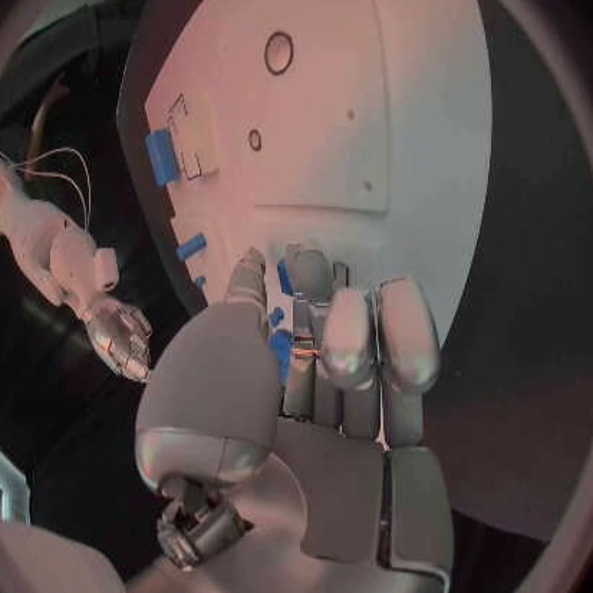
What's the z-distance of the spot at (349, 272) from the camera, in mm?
130 mm, roughly.
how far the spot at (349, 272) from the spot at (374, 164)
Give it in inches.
Estimated: 2.3 in.
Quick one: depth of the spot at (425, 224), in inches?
It's roughly 3.5 in from the lens.
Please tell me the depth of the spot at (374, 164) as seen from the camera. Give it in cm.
Close to 8.9 cm.
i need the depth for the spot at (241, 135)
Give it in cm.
The depth is 12.7 cm.
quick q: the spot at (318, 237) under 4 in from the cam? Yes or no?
no
